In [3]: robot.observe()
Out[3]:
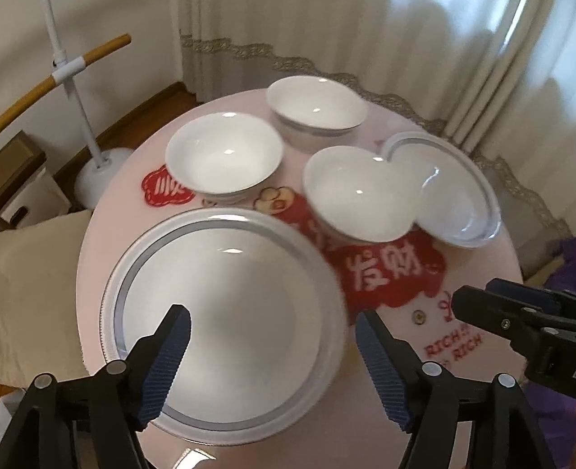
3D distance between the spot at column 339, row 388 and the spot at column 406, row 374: 178 millimetres.
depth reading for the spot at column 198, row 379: 202 millimetres.
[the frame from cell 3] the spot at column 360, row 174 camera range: 315 millimetres.
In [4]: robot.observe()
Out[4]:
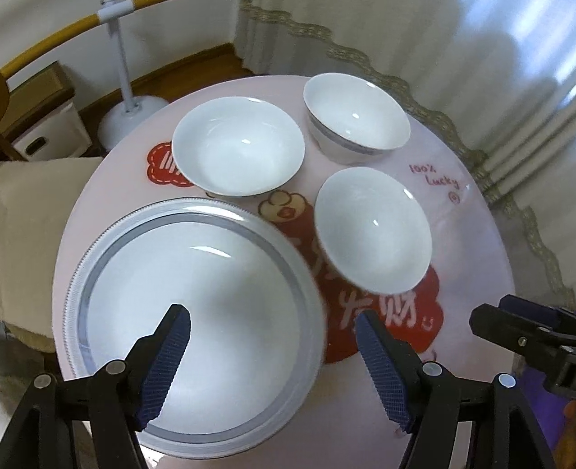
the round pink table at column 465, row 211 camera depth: 369 millimetres.
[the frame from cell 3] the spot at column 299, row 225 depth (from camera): 295 millimetres.
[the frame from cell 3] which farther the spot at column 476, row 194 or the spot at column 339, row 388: The spot at column 476, row 194.
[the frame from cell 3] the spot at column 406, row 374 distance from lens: 71 millimetres.
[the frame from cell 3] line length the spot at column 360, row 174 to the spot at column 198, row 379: 269 millimetres.
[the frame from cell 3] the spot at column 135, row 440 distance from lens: 46 millimetres.
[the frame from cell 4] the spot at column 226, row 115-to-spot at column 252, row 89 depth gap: 79 millimetres.
